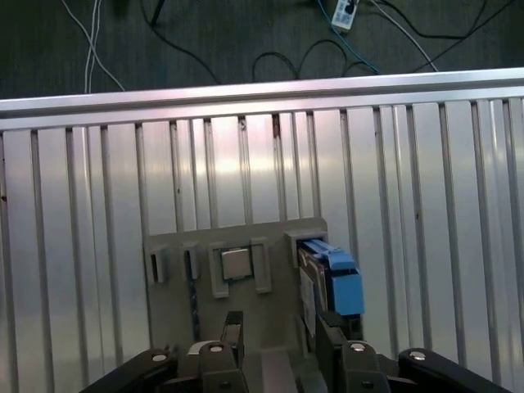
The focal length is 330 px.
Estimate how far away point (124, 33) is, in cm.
121.7
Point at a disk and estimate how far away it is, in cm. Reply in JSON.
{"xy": [326, 282], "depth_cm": 22.1}
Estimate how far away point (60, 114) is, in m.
0.38
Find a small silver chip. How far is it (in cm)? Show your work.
Pixel: (237, 264)
Opposite edges: (235, 248), (237, 279)
Size in pixels = sqrt((237 - 235)^2 + (279 - 248)^2) = 31 px
True size: about 3.4 cm
Distance = focal length * true size / size in pixels = 330 * 3.4 / 31 = 36.2 cm
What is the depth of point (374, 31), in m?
1.24
